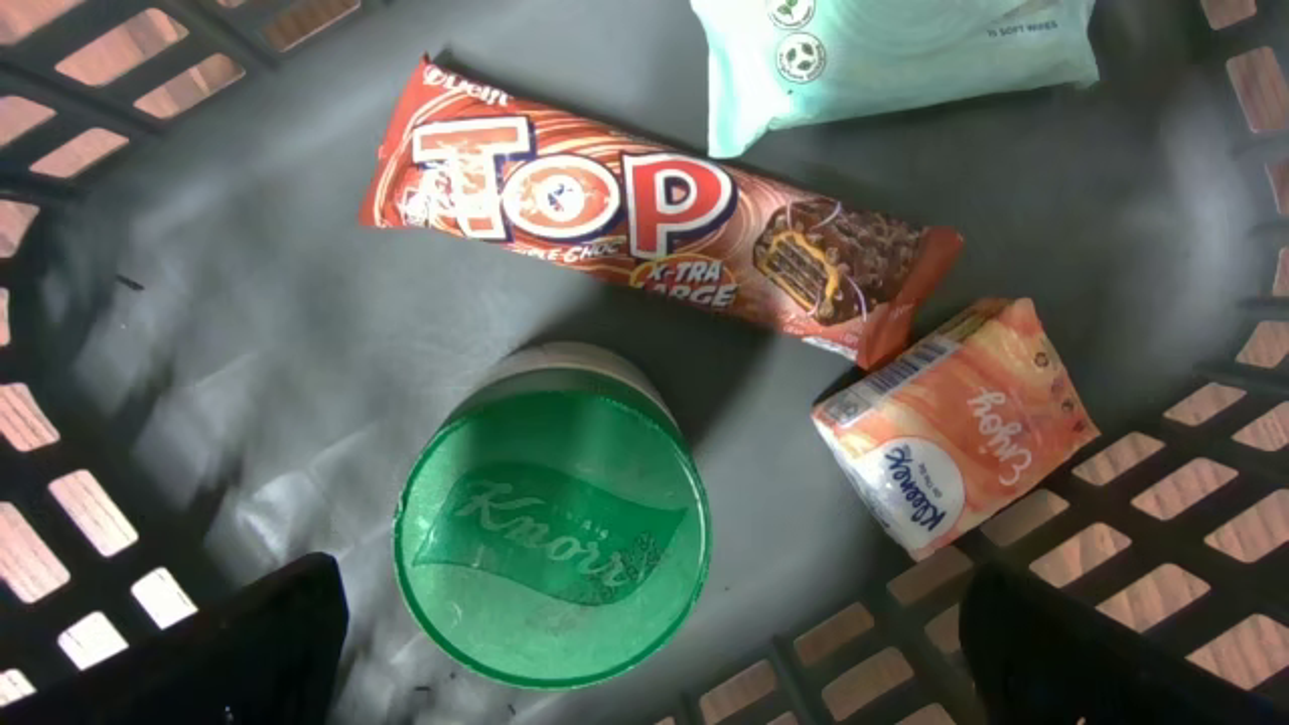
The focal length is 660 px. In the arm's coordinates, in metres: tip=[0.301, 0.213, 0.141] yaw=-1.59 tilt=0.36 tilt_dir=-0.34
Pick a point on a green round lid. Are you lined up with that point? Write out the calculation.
Green round lid: pixel (552, 544)
Spot straight below the gripper: (621, 504)
Error right in the picture ~ -0.014 m
Error up in the picture ~ -0.008 m
Picture right, in the arm's axes = (cos(yaw), sin(yaw)) = (cos(-1.59), sin(-1.59)) = (-0.019, -1.000)
Picture up, in the arm's axes = (-sin(yaw), cos(yaw)) = (1.000, -0.019)
Move = error right * picture right + error up * picture up = -0.014 * (-0.019, -1.000) + (-0.008) * (1.000, -0.019) = (-0.008, 0.014) m
Target = tip + move = (0.301, 0.213) + (-0.008, 0.014) = (0.293, 0.227) m
Distance to move = sqrt((-0.008)**2 + 0.014**2) = 0.016 m
Lined up (within 0.02 m)? 0.016 < 0.02, so yes
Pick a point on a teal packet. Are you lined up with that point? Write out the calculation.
Teal packet: pixel (816, 61)
Spot straight below the gripper: (621, 504)
Error right in the picture ~ 0.060 m
Error up in the picture ~ 0.110 m
Picture right, in the arm's axes = (cos(yaw), sin(yaw)) = (cos(-1.59), sin(-1.59)) = (-0.019, -1.000)
Picture up, in the arm's axes = (-sin(yaw), cos(yaw)) = (1.000, -0.019)
Move = error right * picture right + error up * picture up = 0.060 * (-0.019, -1.000) + 0.110 * (1.000, -0.019) = (0.109, -0.062) m
Target = tip + move = (0.301, 0.213) + (0.109, -0.062) = (0.410, 0.151) m
Distance to move = sqrt(0.109**2 + (-0.062)**2) = 0.125 m
Lined up (within 0.02 m)? 0.125 >= 0.02, so no
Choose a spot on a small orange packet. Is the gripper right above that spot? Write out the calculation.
Small orange packet: pixel (963, 421)
Spot straight below the gripper: (621, 504)
Error right in the picture ~ 0.108 m
Error up in the picture ~ 0.005 m
Picture right, in the arm's axes = (cos(yaw), sin(yaw)) = (cos(-1.59), sin(-1.59)) = (-0.019, -1.000)
Picture up, in the arm's axes = (-sin(yaw), cos(yaw)) = (1.000, -0.019)
Move = error right * picture right + error up * picture up = 0.108 * (-0.019, -1.000) + 0.005 * (1.000, -0.019) = (0.003, -0.108) m
Target = tip + move = (0.301, 0.213) + (0.003, -0.108) = (0.304, 0.105) m
Distance to move = sqrt(0.003**2 + (-0.108)**2) = 0.108 m
Lined up (within 0.02 m)? 0.108 >= 0.02, so no
